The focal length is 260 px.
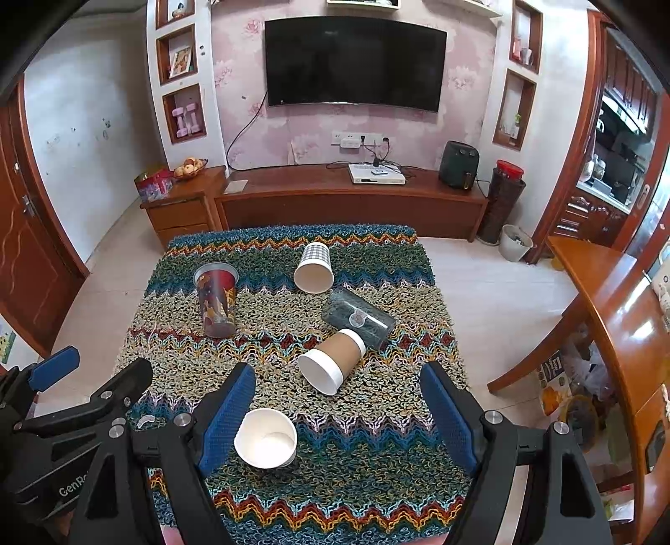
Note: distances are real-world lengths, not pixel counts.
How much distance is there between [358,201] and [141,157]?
9.569ft

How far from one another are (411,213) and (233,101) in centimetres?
152.5

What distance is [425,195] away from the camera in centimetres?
153.6

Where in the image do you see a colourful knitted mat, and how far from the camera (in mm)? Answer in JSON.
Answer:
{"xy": [356, 482], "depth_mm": 295}

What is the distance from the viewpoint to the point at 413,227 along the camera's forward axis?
172.3cm

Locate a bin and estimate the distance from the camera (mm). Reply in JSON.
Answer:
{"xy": [514, 242], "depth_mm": 1559}

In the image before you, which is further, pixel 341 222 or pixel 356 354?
pixel 341 222

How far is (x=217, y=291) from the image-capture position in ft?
1.405

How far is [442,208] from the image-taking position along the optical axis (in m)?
1.607

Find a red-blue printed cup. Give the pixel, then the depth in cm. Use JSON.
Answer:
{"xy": [217, 301], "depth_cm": 41.9}

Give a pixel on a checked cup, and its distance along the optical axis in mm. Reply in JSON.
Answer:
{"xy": [314, 268], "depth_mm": 476}

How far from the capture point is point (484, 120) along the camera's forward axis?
4.513 feet

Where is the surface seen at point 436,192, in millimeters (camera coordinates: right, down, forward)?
(649, -692, 1543)

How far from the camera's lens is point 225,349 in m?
0.421

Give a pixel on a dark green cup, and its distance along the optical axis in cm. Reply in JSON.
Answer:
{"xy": [358, 315], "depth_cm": 40.9}

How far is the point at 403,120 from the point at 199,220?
1590mm

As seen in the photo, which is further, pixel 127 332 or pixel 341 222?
pixel 341 222

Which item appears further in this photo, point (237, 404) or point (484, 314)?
point (484, 314)

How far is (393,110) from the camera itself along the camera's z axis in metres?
1.469

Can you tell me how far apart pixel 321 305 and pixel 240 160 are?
5.967ft

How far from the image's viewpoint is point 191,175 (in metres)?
1.423

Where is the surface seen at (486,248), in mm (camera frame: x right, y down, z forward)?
(1159, -371, 1776)

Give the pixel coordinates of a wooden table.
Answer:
(619, 319)
